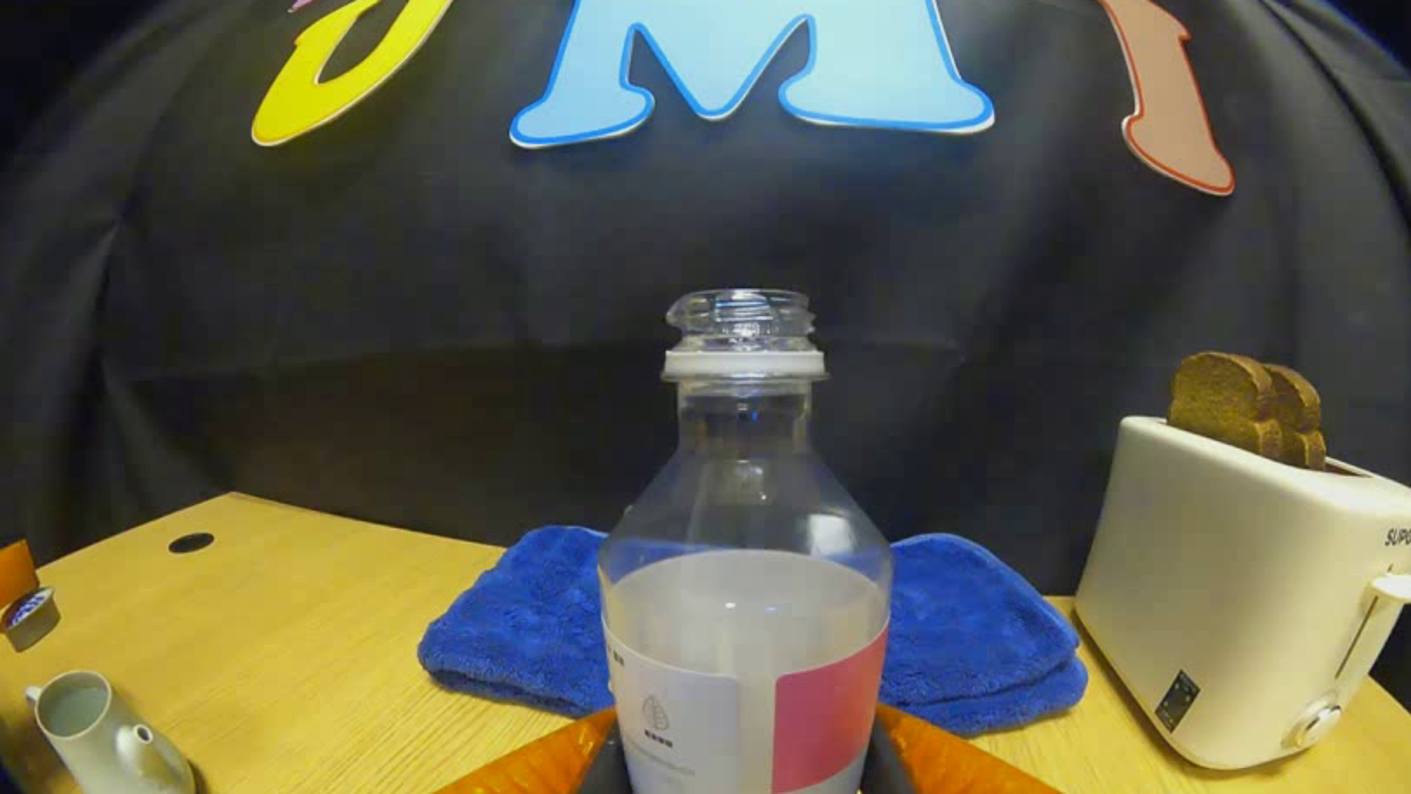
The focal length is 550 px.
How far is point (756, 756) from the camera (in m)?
0.088
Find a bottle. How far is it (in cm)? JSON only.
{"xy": [741, 556], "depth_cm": 8.8}
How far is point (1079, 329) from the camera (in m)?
0.333
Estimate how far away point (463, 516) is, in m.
0.435
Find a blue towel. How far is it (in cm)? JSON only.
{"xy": [980, 652], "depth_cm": 24.6}
